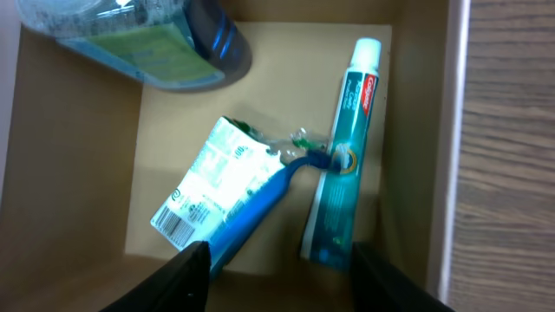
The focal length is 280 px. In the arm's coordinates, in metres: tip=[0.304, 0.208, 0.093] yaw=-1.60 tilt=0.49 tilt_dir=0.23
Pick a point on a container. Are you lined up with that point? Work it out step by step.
Container: pixel (108, 133)
Going straight down, the gripper lands at: (294, 211)
Offset right in the image ≈ -0.122 m
Offset up in the image ≈ 0.050 m
Image right, in the arm's axes = (cos(yaw), sin(yaw)) = (cos(-1.60), sin(-1.60)) = (-0.029, -1.000)
Image up, in the arm's axes = (-sin(yaw), cos(yaw)) = (1.000, -0.029)
Move = offset right × image right + offset up × image up = -0.122 × (-0.029, -1.000) + 0.050 × (1.000, -0.029) = (0.054, 0.121) m
Goal = tip + move = (0.304, 0.208) + (0.054, 0.121) = (0.358, 0.329) m
Distance to move = √(0.054² + 0.121²) = 0.133 m
Lined up (within 0.02 m)? 0.133 ≥ 0.02, so no
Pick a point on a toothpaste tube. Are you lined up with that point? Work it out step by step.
Toothpaste tube: pixel (328, 230)
Going straight down, the gripper lands at: (294, 211)
Offset right in the image ≈ 0.022 m
Offset up in the image ≈ -0.008 m
Image right, in the arm's axes = (cos(yaw), sin(yaw)) = (cos(-1.60), sin(-1.60)) = (-0.029, -1.000)
Image up, in the arm's axes = (-sin(yaw), cos(yaw)) = (1.000, -0.029)
Move = offset right × image right + offset up × image up = 0.022 × (-0.029, -1.000) + (-0.008) × (1.000, -0.029) = (-0.009, -0.022) m
Goal = tip + move = (0.304, 0.208) + (-0.009, -0.022) = (0.295, 0.186) m
Distance to move = √((-0.009)² + (-0.022)²) = 0.024 m
Lined up (within 0.02 m)? 0.024 ≥ 0.02, so no
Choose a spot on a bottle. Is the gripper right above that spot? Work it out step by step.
Bottle: pixel (170, 42)
Going straight down, the gripper lands at: (294, 211)
Offset right in the image ≈ -0.054 m
Offset up in the image ≈ 0.088 m
Image right, in the arm's axes = (cos(yaw), sin(yaw)) = (cos(-1.60), sin(-1.60)) = (-0.029, -1.000)
Image up, in the arm's axes = (-sin(yaw), cos(yaw)) = (1.000, -0.029)
Move = offset right × image right + offset up × image up = -0.054 × (-0.029, -1.000) + 0.088 × (1.000, -0.029) = (0.090, 0.051) m
Goal = tip + move = (0.304, 0.208) + (0.090, 0.051) = (0.394, 0.259) m
Distance to move = √(0.090² + 0.051²) = 0.103 m
Lined up (within 0.02 m)? 0.103 ≥ 0.02, so no
